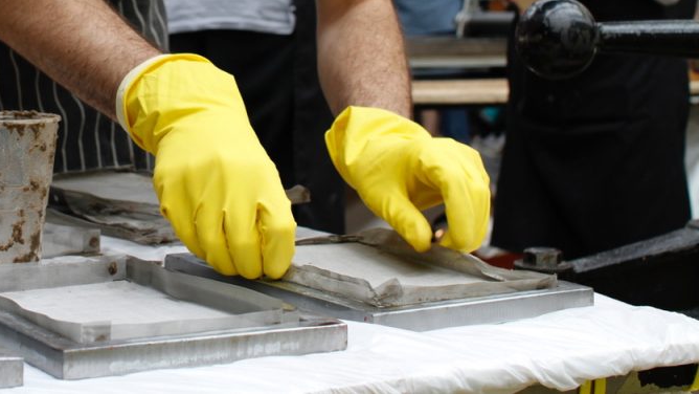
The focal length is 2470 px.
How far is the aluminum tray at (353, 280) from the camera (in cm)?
200.9
